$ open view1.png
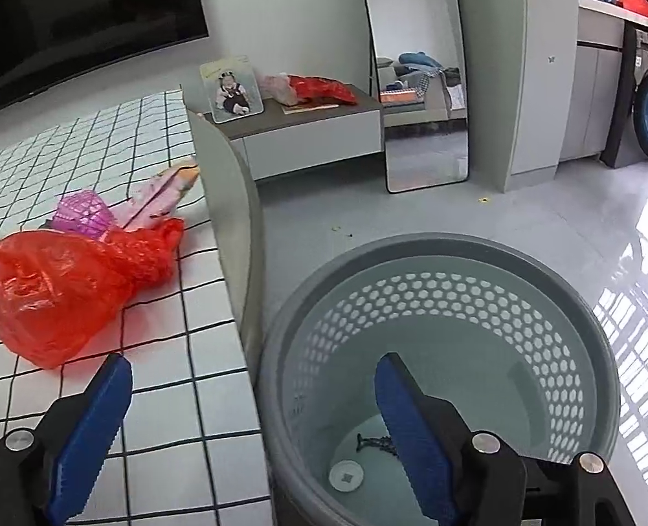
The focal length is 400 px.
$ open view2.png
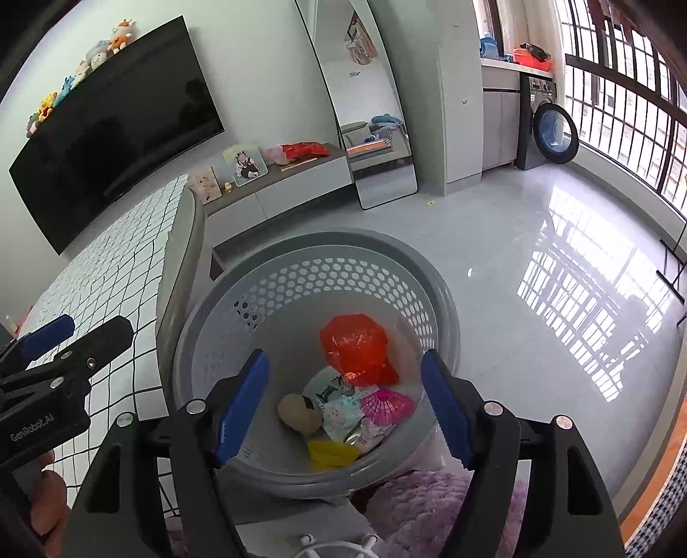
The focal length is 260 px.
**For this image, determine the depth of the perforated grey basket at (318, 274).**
From the look of it, the perforated grey basket at (318, 274) is 33.1 centimetres from the camera.

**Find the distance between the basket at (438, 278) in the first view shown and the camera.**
From the lens, the basket at (438, 278) in the first view shown is about 35.8 centimetres away.

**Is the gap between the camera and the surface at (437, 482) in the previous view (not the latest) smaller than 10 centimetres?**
yes

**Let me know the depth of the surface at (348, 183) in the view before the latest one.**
The camera is separated from the surface at (348, 183) in the view before the latest one by 171.4 centimetres.

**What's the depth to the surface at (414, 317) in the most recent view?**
Seen from the camera, the surface at (414, 317) in the most recent view lies at a depth of 27.1 centimetres.

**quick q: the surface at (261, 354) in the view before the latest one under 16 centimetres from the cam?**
no

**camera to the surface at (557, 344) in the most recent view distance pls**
The range from the camera to the surface at (557, 344) in the most recent view is 78.7 centimetres.

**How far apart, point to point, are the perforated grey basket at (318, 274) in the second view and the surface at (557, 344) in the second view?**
The 3D distance between the perforated grey basket at (318, 274) in the second view and the surface at (557, 344) in the second view comes to 101.9 centimetres.

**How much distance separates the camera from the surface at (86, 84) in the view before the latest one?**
The distance from the camera to the surface at (86, 84) in the view before the latest one is 119.5 centimetres.

